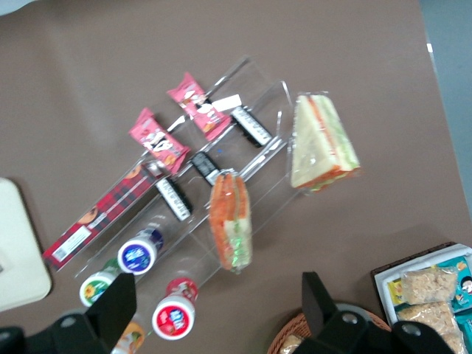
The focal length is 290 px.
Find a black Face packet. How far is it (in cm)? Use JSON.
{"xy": [251, 127], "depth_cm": 44.9}
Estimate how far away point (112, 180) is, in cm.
58.4
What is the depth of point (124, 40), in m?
0.565
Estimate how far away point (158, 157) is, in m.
0.522
